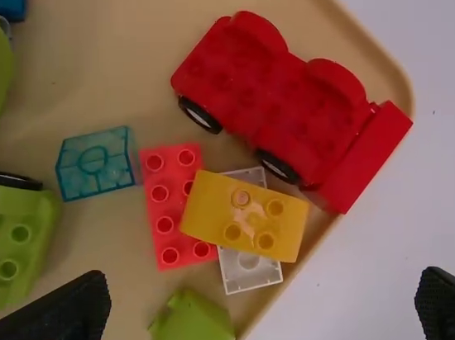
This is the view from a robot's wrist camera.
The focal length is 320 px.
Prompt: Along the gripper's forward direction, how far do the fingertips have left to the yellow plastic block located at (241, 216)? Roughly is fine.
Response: 0.06 metres

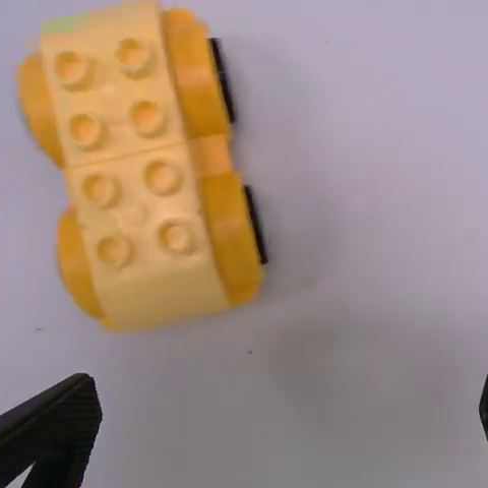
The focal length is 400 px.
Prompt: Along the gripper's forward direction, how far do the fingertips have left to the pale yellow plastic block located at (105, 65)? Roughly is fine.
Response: 0.04 metres

